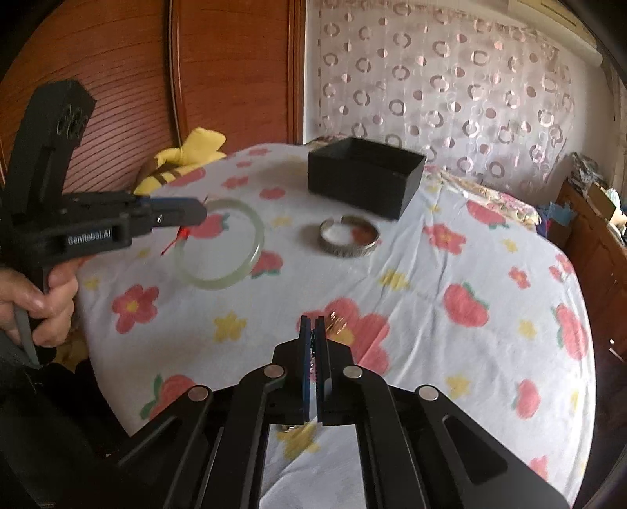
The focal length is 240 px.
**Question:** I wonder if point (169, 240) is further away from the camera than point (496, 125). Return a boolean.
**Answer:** false

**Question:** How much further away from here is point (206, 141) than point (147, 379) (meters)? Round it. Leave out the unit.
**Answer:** 0.48

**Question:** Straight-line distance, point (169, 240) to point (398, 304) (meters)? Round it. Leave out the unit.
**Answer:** 0.24

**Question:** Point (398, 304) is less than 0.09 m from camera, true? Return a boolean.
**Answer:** false

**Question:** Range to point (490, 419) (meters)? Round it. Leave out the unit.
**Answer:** 0.11

